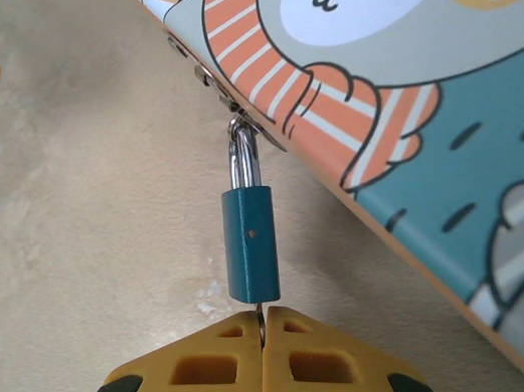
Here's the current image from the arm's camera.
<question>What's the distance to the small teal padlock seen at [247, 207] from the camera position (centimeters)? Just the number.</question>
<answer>8.4</answer>
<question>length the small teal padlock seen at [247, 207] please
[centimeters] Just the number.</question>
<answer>4.2</answer>
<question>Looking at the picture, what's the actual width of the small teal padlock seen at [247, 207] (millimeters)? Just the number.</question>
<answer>11</answer>
